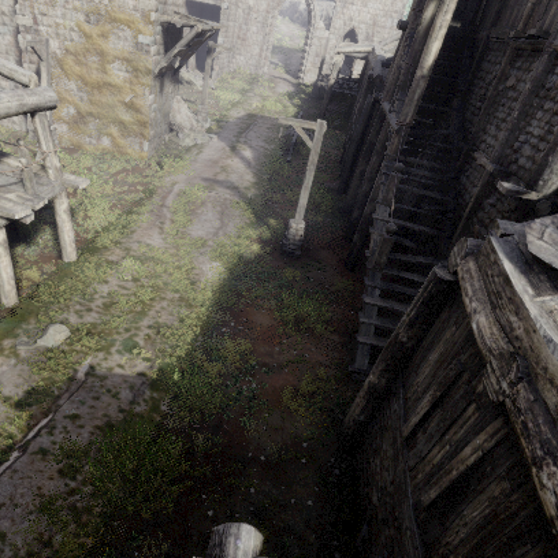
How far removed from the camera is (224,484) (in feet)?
26.8

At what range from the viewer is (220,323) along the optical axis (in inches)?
476

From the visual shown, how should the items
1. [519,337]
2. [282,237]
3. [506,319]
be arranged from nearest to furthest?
[519,337]
[506,319]
[282,237]

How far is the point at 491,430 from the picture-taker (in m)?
4.61

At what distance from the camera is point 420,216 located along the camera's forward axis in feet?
54.4

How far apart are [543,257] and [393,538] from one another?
162 inches

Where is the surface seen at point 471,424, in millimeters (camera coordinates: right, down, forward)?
(2111, 1613, 5064)

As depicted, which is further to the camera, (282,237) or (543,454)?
(282,237)

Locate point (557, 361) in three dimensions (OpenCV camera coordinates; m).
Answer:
(2.40, 0.71, 4.00)

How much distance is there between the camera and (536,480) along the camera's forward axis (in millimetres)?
3614

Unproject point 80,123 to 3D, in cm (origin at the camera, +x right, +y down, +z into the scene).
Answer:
(-968, -752, 2038)

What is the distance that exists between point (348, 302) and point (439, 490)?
9.29 metres

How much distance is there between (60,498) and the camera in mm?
7119

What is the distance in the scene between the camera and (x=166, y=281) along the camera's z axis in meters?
13.2

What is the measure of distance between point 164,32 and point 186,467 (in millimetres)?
19631

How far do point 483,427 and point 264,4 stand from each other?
42.7m

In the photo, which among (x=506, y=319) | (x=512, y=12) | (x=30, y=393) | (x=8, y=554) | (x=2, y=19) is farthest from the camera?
(x=2, y=19)

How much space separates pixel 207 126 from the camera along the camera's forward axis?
2698cm

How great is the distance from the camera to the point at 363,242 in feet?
51.0

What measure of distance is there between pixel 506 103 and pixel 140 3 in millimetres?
15007

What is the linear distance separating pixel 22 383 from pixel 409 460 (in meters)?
7.69

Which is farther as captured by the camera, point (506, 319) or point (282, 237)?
point (282, 237)

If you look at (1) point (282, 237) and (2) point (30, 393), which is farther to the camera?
(1) point (282, 237)
